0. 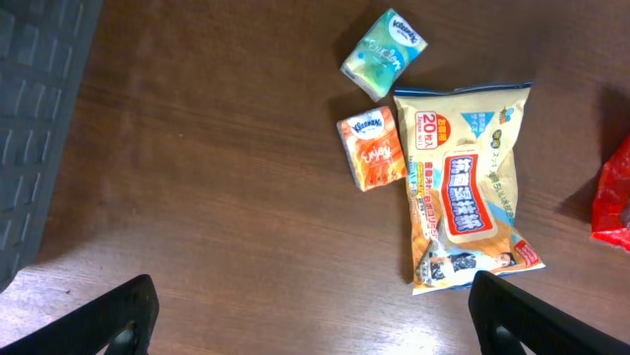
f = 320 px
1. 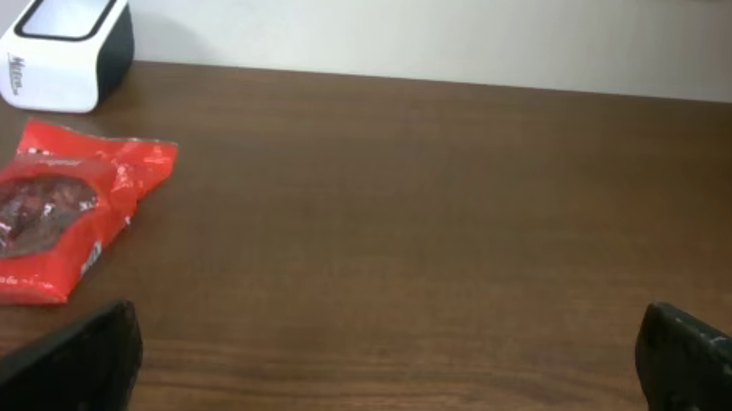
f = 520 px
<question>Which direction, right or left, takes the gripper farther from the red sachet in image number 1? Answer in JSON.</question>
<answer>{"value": "right"}</answer>
